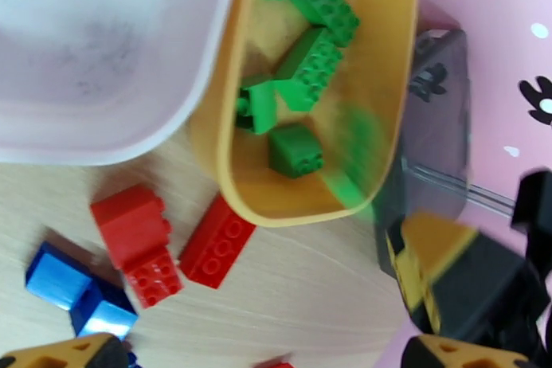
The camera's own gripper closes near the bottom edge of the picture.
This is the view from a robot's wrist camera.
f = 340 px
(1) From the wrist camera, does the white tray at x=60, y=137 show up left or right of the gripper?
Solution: left
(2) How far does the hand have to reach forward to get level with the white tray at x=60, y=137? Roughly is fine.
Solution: 6 centimetres
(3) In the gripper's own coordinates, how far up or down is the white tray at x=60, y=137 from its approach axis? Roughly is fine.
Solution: 5 centimetres up
